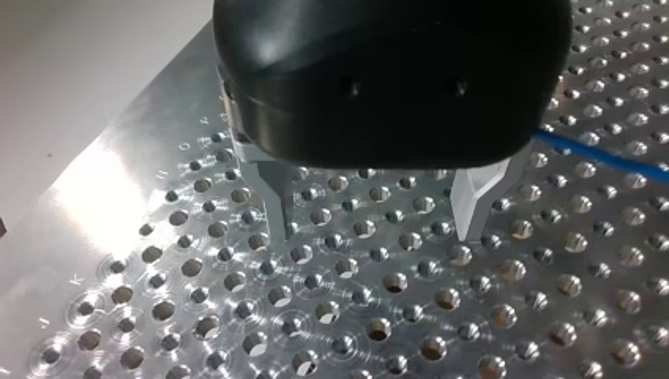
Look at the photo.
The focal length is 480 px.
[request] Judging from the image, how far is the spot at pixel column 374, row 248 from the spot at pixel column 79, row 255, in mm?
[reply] 126 mm.
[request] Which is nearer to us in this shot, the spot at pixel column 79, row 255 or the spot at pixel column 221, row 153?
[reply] The spot at pixel column 79, row 255.
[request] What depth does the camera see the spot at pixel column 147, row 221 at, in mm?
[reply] 215 mm.
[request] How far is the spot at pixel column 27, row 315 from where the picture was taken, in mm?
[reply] 191 mm.
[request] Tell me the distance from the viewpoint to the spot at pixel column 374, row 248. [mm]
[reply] 196 mm.
